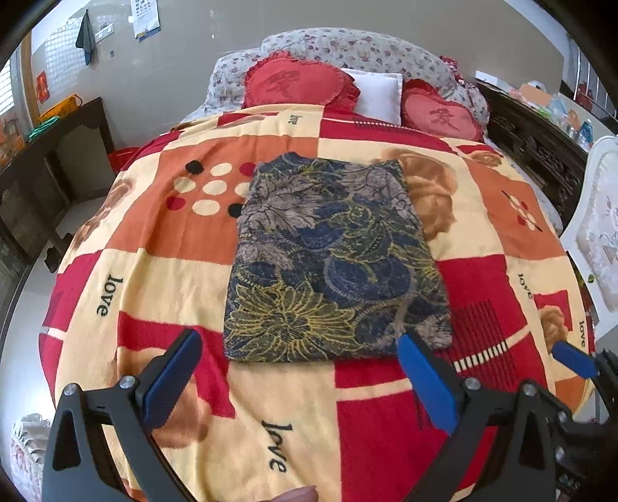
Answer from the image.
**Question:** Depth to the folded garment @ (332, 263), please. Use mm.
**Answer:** 231 millimetres.

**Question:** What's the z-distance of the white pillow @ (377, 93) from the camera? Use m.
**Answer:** 0.669 metres.

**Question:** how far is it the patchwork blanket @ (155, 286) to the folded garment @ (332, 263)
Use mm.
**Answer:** 200 millimetres.

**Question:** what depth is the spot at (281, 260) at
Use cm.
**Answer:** 23.0 centimetres.

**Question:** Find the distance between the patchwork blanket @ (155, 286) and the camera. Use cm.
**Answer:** 23.5 centimetres.

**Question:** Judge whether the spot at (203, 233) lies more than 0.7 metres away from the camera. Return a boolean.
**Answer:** False

